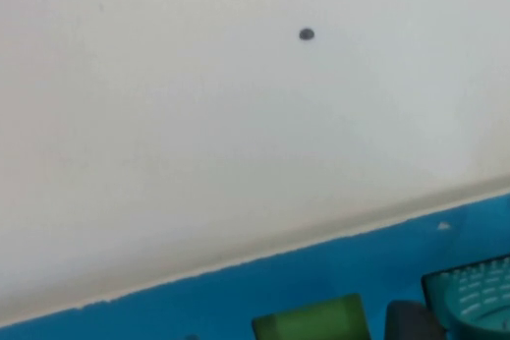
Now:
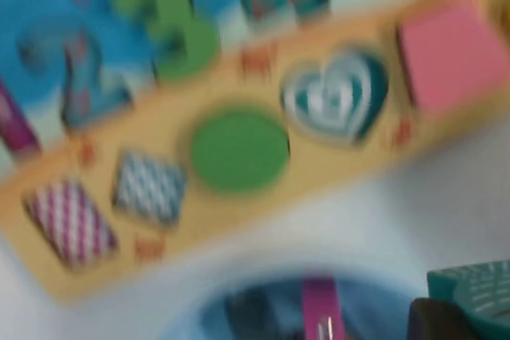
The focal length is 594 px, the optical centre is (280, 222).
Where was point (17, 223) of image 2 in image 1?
out of view
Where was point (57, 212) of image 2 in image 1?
out of view
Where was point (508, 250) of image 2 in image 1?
out of view
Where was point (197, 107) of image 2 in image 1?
out of view
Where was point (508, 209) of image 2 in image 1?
out of view
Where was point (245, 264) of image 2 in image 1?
out of view
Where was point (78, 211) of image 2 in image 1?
out of view
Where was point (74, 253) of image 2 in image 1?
out of view
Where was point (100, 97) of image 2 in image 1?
out of view
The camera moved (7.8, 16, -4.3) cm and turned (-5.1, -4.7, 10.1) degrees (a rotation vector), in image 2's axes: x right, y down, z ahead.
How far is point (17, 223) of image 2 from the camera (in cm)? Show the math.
Match in image 1: out of view, so can't triangulate
Depth by eye ≈ 20.7 cm
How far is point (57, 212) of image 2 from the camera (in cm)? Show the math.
Match in image 1: out of view, so can't triangulate
Depth by eye ≈ 20.5 cm
